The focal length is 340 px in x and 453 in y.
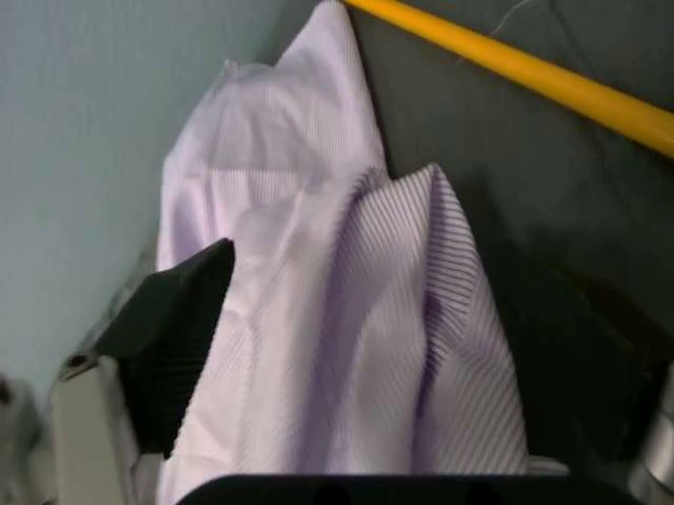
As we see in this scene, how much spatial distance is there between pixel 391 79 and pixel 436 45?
0.034m

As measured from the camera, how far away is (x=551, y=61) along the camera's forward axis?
16.7cm

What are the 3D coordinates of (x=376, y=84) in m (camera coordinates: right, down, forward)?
(0.030, -0.090, 0.242)

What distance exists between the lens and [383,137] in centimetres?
23.4

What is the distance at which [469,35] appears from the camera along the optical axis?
0.188m

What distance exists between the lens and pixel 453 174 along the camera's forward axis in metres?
0.197

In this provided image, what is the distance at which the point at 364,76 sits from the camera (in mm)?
250

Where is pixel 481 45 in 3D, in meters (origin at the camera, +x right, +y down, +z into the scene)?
(0.079, -0.084, 0.183)

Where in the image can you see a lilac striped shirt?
[349, 346]

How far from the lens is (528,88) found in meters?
0.174

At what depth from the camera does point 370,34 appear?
25.1cm

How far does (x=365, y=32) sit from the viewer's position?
0.254 meters
